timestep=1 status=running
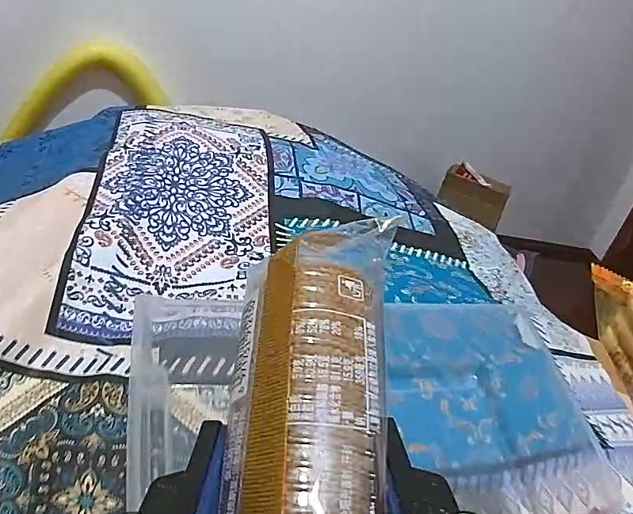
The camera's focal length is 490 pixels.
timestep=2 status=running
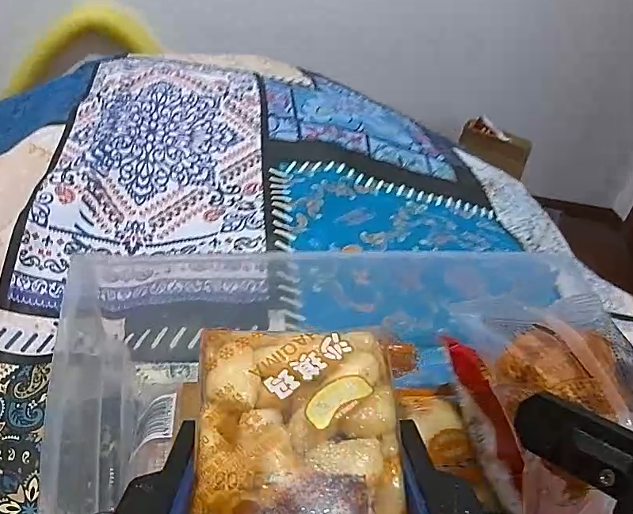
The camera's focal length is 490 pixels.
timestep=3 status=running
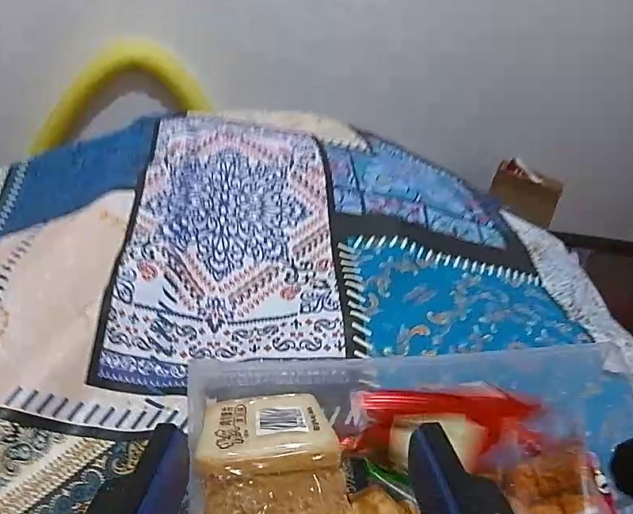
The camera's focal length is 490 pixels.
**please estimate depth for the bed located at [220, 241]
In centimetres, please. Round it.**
~38 cm

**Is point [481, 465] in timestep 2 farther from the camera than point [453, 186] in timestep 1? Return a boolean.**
False

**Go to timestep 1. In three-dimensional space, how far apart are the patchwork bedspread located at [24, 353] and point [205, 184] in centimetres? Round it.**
~23 cm

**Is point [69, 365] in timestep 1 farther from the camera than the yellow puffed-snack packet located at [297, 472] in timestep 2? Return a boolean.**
True

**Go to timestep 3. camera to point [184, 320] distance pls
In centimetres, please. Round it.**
~32 cm

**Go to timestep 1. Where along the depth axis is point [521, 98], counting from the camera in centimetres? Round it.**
~150 cm

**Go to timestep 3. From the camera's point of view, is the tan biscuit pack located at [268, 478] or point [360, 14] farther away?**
Point [360, 14]

